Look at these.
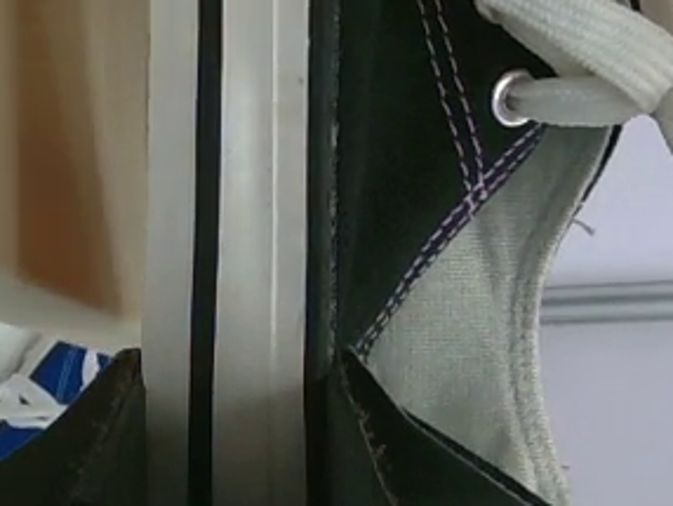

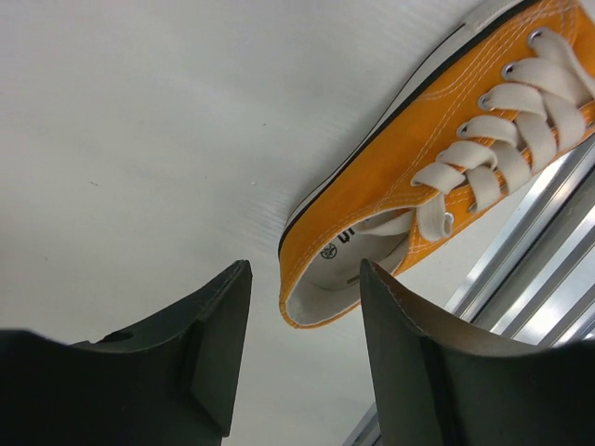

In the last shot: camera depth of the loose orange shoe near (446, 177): 6.2 inches
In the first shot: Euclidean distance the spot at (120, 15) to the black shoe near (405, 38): 3.2 inches
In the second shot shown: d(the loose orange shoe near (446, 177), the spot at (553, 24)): 3.3 inches
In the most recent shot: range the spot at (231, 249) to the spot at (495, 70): 7.8 inches
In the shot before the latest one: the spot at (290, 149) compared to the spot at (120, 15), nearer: The spot at (290, 149)
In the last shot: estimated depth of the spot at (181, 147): 9.5 inches
